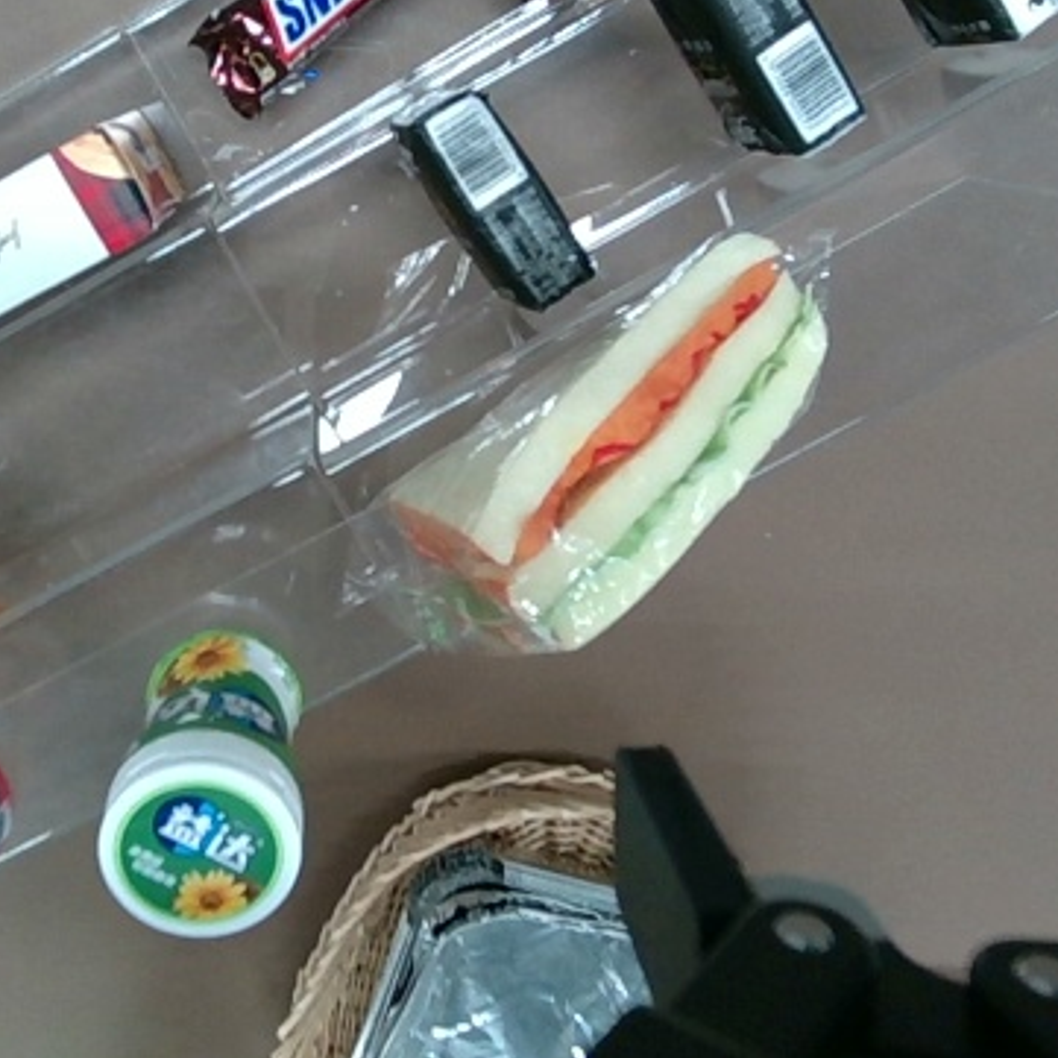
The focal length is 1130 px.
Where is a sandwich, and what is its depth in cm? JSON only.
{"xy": [581, 487], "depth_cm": 28.4}
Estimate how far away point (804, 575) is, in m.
0.541
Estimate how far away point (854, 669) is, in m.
0.553
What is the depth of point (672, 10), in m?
0.369
